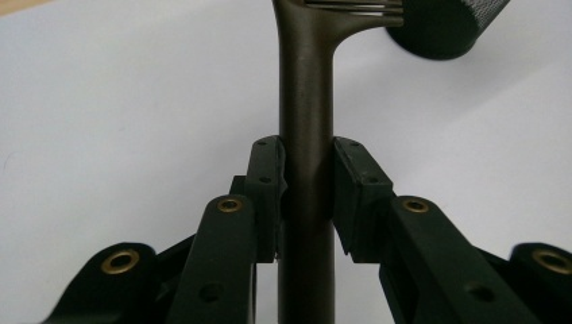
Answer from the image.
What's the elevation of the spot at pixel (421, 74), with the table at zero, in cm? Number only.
0.0
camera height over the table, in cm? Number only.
18.4
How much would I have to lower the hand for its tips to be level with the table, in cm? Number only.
8.0
